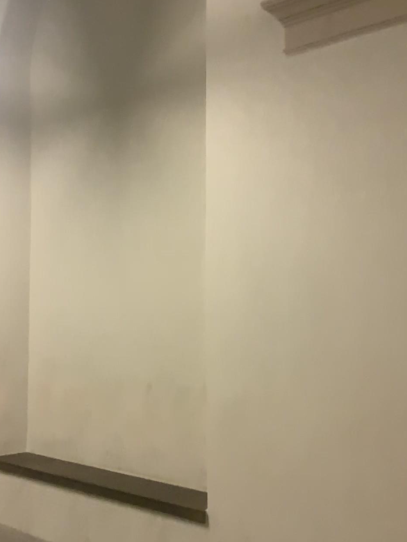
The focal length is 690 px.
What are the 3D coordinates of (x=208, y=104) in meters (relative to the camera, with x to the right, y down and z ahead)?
(0.02, -0.81, 3.36)

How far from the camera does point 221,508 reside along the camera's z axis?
3243mm

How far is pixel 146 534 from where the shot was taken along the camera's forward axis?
3.57 metres

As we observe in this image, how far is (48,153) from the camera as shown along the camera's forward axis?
4.65 m

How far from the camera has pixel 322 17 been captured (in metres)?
2.99

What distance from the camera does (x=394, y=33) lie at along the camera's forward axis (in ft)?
9.16

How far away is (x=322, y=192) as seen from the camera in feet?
9.79

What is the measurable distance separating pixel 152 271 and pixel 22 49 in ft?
6.39

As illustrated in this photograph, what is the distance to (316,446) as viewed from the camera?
9.67 feet

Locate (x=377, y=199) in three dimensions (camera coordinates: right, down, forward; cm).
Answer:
(70, -29, 281)

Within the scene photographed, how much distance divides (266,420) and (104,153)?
81.1 inches

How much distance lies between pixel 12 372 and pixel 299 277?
2.37 m

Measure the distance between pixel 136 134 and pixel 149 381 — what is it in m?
1.47

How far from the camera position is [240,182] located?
323 centimetres

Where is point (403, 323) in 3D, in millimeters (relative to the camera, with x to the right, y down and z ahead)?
(779, 202, 2721)

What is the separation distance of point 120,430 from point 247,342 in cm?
130

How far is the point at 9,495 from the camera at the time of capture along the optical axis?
432cm

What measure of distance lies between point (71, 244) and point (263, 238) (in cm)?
174
